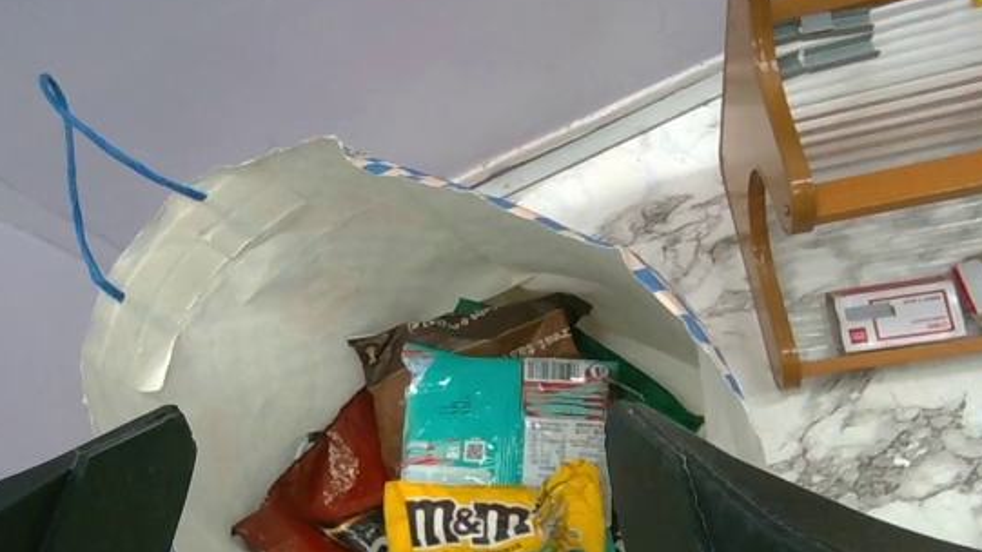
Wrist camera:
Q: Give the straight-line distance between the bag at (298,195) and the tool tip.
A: 258 millimetres
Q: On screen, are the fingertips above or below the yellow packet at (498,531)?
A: above
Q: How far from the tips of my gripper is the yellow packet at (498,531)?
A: 234 millimetres
